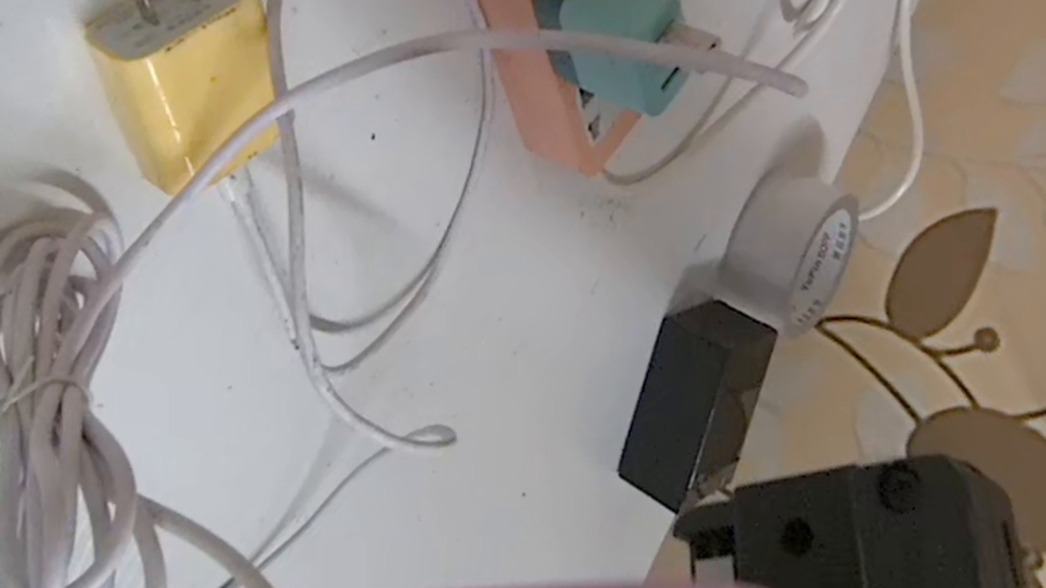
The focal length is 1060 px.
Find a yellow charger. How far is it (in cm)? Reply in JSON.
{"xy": [179, 49], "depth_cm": 25.9}
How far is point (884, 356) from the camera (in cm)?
79.8
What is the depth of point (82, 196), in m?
0.28
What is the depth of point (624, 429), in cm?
62.3
